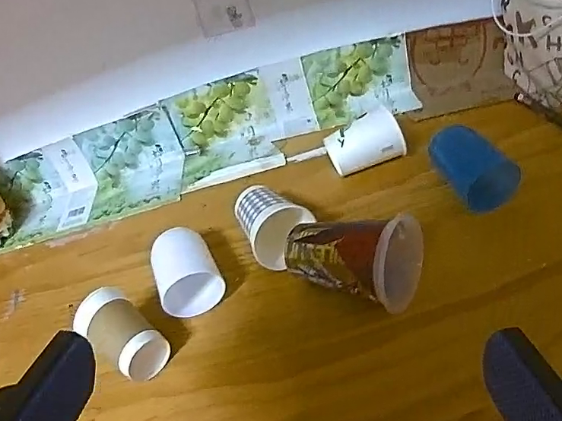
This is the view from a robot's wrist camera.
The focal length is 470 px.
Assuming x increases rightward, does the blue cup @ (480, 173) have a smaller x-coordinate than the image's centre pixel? no
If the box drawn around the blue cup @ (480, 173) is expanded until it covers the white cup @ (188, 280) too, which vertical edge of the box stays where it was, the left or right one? right
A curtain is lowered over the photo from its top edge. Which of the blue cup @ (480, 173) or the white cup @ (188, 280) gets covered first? the blue cup
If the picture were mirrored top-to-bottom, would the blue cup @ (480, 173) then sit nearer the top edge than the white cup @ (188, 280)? no
